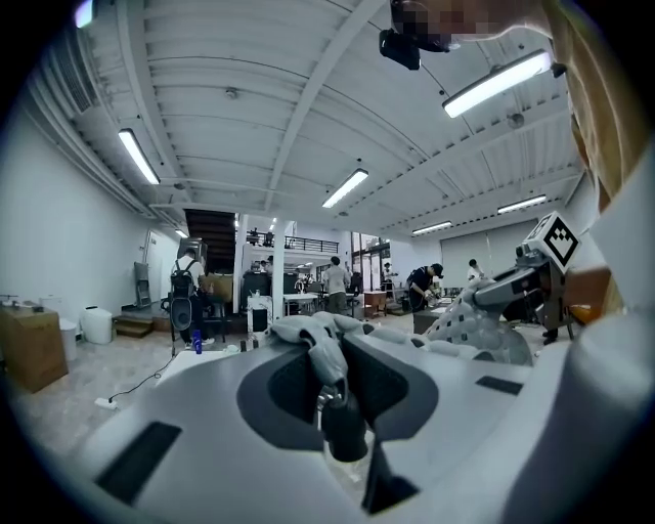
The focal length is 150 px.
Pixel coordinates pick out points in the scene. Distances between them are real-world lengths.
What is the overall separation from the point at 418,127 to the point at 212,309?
4.26 metres

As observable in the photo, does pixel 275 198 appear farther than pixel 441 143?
Yes

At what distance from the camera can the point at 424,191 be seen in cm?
253.6

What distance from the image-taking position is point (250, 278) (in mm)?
2945

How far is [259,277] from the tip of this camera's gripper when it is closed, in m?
3.25

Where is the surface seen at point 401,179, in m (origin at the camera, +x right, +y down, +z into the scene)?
(1.191, -1.341, 2.248)

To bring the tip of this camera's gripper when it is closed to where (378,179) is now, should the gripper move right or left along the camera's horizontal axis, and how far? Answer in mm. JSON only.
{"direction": "right", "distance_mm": 800}

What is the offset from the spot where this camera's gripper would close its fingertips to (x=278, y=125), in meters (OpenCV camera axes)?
(-0.569, -1.557, 1.234)

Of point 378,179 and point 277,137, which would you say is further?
point 378,179

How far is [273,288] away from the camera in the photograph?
3.00 metres

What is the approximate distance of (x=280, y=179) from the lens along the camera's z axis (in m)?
2.32

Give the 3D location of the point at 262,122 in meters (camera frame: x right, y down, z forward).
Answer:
(-0.731, -1.514, 1.272)

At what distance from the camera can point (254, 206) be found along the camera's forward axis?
2968 millimetres

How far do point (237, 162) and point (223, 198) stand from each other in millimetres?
1158

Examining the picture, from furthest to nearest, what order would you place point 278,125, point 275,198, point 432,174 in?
point 275,198 → point 432,174 → point 278,125

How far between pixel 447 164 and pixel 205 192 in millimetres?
4175

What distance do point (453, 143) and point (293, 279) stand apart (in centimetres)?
365.0

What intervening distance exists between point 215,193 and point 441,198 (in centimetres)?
450.1

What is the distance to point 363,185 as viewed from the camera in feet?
8.24

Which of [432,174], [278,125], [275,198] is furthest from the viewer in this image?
[275,198]

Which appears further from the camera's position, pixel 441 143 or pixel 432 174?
pixel 432 174

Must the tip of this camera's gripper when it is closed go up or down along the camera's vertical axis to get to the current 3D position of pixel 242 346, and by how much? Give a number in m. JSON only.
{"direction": "down", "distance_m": 0.590}

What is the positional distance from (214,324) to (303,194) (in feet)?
9.38

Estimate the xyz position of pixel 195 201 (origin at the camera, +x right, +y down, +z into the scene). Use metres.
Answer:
(-2.711, -1.212, 2.448)

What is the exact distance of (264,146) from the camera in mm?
1615

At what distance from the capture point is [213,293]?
8.054 ft

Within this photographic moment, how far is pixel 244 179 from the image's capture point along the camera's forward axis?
7.145ft
